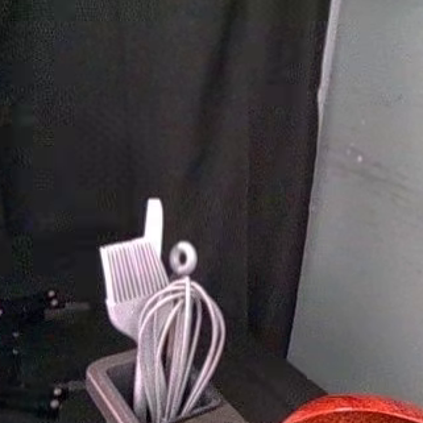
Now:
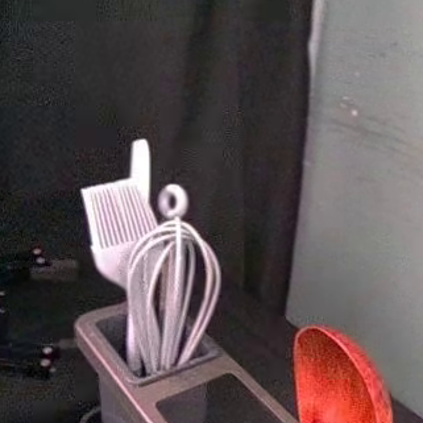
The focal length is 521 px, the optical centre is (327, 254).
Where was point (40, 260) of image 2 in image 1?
[53, 302]
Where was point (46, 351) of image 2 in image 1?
[56, 392]
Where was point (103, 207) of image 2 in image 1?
[119, 265]
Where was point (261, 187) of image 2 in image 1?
[267, 228]
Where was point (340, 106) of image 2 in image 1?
[346, 151]
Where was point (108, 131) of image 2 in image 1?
[122, 172]
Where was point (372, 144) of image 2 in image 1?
[376, 190]
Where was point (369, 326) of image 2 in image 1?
[370, 367]
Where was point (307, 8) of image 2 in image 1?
[316, 60]
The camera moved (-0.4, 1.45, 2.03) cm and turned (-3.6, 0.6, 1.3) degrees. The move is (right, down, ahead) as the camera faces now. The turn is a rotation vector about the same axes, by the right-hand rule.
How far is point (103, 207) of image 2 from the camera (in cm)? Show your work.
In image 1: (119, 265)
Lens distortion: small
Corrected for the turn = (119, 265) rotated by (3.6, -0.6, -1.3) degrees = (113, 237)
Shift in y = 237 - 207 = 30 px
Pixels from centre = 237 - 254 = -17 px
Depth = (focal length * move down - pixels from centre * move ahead) / shift = (521 * 1.45 - (-17) * 2.03) / 30 = (755.45 - (-34.51)) / 30 = 789.96 / 30 = 26.3 cm
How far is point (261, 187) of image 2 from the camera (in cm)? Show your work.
In image 1: (267, 228)
Lens distortion: small
Corrected for the turn = (267, 228) rotated by (3.6, -0.6, -1.3) degrees = (260, 196)
Shift in y = 196 - 187 = 9 px, too small to triangulate
Depth: about 92.9 cm
